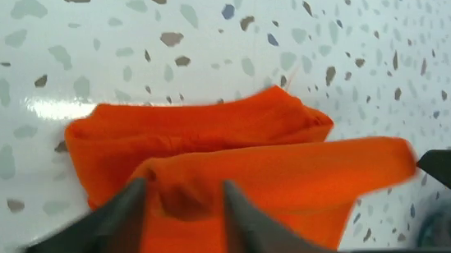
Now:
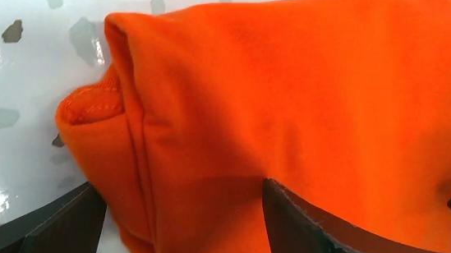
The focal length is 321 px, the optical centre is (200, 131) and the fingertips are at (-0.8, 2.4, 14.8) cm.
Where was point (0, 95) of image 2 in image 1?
[27, 117]
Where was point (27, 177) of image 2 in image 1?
[35, 168]
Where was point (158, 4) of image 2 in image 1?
[128, 72]
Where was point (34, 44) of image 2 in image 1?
[52, 90]
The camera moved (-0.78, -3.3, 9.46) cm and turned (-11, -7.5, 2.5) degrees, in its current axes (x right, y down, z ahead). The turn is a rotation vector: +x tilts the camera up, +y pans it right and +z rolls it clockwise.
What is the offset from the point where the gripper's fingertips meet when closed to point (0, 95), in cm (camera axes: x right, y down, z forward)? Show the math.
In image 1: (27, 117)
Lens distortion: small
With the camera's turn undone = (27, 117) rotated by (11, 7.5, -2.5) degrees = (73, 63)
Disparity in x = 73 − 0 = 73 px
Pixels from centre = 73 − 200 = -127 px
Depth = (focal length × move right − pixels from centre × move ahead) ÷ disparity = (321 × (-0.78) − (-127) × 9.46) ÷ 73 = (-250.38 − (-1201.42)) ÷ 73 = 951.04 ÷ 73 = 13.0 cm
Right of the camera = (x − centre x) × depth ÷ focal length = (0 − 200) × 13.0 ÷ 321 = -8.1 cm
Down from the camera = (y − centre y) × depth ÷ focal length = (95 − 131) × 13.0 ÷ 321 = -1.5 cm
Offset = (right, down, depth) − fingertips = (-8.1, -1.5, 13.0) − (-0.8, 2.4, 14.8) = (-7.3, -3.9, -1.8) cm
Would closing now pinch that exact spot? no
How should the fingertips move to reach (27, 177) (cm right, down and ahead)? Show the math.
In image 1: (35, 168)
Lens distortion: small
With the camera's turn undone = (35, 168) rotated by (11, 7.5, -2.5) degrees = (86, 112)
Disparity in y = 112 − 177 = -65 px
Pixels from centre = 112 − 131 = -19 px
Depth = (focal length × move down − pixels from centre × move ahead) ÷ disparity = (321 × (-3.3) − (-19) × 9.46) ÷ (-65) = (-1059.3 − (-179.74)) ÷ (-65) = -879.56 ÷ (-65) = 13.5 cm
Right of the camera = (x − centre x) × depth ÷ focal length = (27 − 200) × 13.5 ÷ 321 = -7.3 cm
Down from the camera = (y − centre y) × depth ÷ focal length = (177 − 131) × 13.5 ÷ 321 = 1.9 cm
Offset = (right, down, depth) − fingertips = (-7.3, 1.9, 13.5) − (-0.8, 2.4, 14.8) = (-6.5, -0.5, -1.3) cm
Would closing now pinch that exact spot? no
